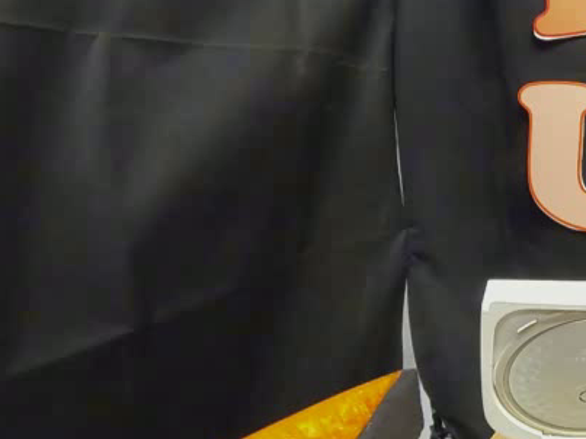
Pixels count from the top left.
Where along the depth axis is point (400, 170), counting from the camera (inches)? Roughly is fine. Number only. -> 39
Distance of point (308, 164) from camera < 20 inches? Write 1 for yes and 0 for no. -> 0
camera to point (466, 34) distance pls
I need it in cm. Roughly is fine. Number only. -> 84
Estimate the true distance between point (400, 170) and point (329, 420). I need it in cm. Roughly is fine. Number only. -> 92
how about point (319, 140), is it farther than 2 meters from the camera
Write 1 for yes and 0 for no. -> 0
